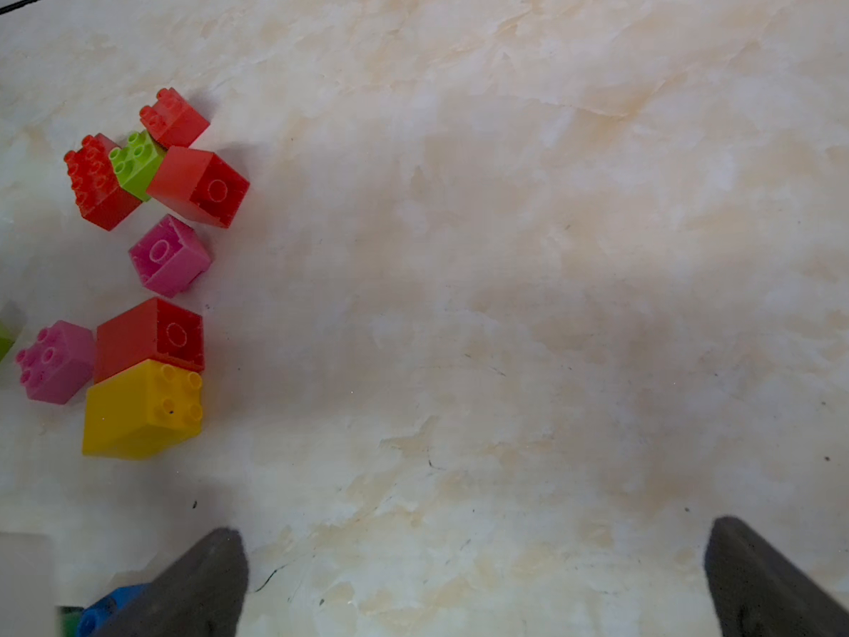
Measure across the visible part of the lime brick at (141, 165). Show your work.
Actual size ~ 3.5 cm
Edge pixels: (120, 185), (161, 148)
Apparent size = sqrt((161 - 120)**2 + (185 - 148)**2) = 55 px
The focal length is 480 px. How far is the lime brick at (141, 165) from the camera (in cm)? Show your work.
Depth = focal length * actual size / apparent size = 480 * 3.5 / 55 = 30.5 cm
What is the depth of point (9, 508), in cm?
27.1
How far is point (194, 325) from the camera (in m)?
0.27
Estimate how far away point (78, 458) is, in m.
0.27
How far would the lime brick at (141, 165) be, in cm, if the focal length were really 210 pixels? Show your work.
Depth = focal length * actual size / apparent size = 210 * 3.5 / 55 = 13.4 cm
